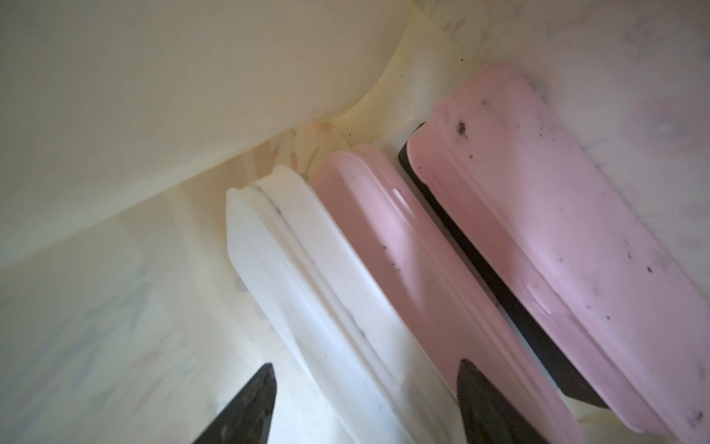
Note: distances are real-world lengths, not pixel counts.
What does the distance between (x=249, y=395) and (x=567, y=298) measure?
0.144 m

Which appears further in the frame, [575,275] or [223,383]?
[223,383]

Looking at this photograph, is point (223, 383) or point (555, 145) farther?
point (223, 383)

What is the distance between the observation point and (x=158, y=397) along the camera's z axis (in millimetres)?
159

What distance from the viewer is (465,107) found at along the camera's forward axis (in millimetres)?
135

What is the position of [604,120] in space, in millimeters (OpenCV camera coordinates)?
(139, -57, 140)

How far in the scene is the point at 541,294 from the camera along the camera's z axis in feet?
0.413

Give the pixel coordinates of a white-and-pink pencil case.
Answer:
(345,269)

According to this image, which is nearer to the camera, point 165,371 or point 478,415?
point 478,415

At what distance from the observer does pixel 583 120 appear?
143 mm

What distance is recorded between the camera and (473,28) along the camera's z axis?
0.497 feet

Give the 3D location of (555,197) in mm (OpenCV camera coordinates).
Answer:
(106, -15, 133)

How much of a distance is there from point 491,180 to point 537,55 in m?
0.079

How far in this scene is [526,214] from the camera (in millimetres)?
127

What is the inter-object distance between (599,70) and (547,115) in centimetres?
3.0

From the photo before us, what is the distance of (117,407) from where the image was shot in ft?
0.502

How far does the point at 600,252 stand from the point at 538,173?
1.92 inches

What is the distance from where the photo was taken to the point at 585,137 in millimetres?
145
